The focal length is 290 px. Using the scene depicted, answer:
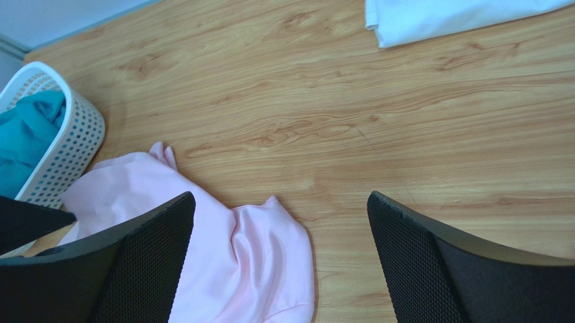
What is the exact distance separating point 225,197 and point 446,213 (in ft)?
0.902

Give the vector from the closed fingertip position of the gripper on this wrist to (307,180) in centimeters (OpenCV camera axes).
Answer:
(3.1, 0.8, 22.1)

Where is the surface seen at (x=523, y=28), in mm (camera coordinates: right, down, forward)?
(268, -147, 321)

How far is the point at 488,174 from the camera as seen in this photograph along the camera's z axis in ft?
0.977

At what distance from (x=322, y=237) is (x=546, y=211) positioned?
0.723 feet

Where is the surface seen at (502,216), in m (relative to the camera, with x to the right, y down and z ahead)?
(0.217, 0.055, 0.284)

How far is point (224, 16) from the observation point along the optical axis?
1.651ft

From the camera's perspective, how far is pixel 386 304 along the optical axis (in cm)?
30.2

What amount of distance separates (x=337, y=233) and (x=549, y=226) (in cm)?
20.1

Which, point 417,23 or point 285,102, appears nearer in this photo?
point 417,23

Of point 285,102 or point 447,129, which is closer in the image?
point 447,129

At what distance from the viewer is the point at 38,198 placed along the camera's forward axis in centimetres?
46.3

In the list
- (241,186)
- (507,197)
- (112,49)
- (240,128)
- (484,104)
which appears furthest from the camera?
(112,49)

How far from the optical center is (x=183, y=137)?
469 millimetres

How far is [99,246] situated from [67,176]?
0.528 m

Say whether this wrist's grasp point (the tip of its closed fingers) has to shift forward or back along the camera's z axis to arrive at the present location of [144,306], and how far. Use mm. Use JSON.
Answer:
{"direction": "back", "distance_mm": 54}

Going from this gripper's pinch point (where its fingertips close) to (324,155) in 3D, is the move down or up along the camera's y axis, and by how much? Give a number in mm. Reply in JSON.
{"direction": "up", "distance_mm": 23}

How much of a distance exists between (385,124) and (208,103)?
27.4 cm

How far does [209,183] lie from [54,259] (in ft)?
1.201

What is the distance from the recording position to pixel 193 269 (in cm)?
35.5

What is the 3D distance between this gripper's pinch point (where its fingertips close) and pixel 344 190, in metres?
0.214

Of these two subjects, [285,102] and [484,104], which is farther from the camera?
[285,102]

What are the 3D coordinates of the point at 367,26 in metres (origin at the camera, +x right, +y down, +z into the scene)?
(0.110, -0.177, 0.379)

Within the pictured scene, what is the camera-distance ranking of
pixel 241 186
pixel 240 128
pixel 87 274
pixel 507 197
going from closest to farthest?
pixel 87 274
pixel 507 197
pixel 241 186
pixel 240 128

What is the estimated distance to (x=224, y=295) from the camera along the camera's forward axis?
342 millimetres

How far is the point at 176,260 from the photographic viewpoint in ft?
0.401

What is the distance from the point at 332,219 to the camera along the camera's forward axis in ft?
1.136
